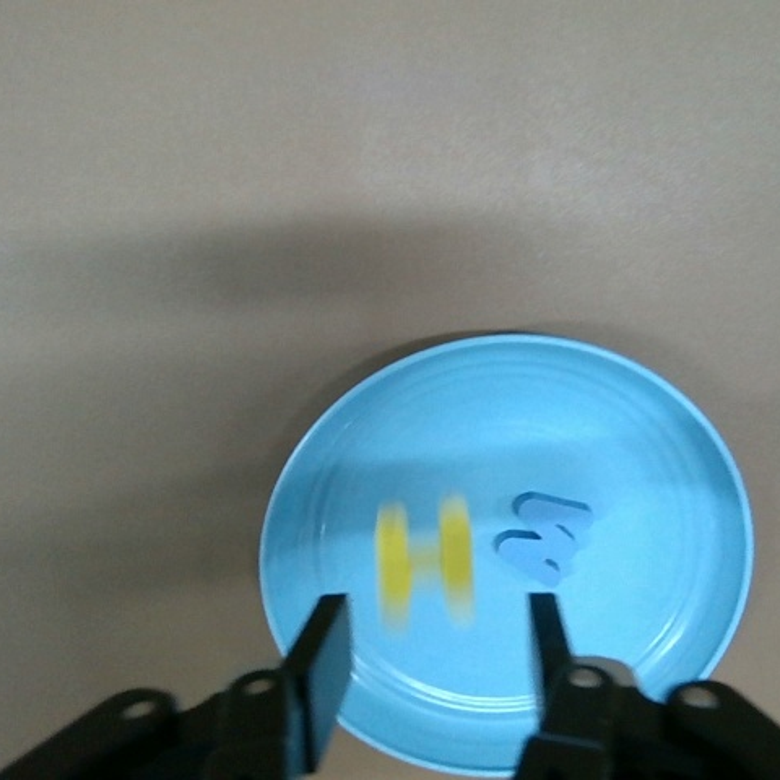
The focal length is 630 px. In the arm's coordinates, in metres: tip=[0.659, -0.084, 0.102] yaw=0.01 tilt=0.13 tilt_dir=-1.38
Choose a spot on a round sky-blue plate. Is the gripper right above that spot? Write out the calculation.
Round sky-blue plate: pixel (673, 457)
Spot straight below the gripper: (445, 479)
Gap right in the picture ≈ 0.094 m
Gap up in the picture ≈ 0.008 m
Picture right, in the arm's axes = (cos(yaw), sin(yaw)) = (cos(0.01), sin(0.01)) = (1.000, 0.010)
Picture up, in the arm's axes = (-sin(yaw), cos(yaw)) = (-0.010, 1.000)
Move = gap right × picture right + gap up × picture up = 0.094 × (1.000, 0.010) + 0.008 × (-0.010, 1.000) = (0.094, 0.009) m
New position = tip + move = (0.659, -0.084) + (0.094, 0.009) = (0.753, -0.075) m
Distance to move = √(0.094² + 0.009²) = 0.094 m
Lined up (within 0.02 m)? 0.094 ≥ 0.02, so no
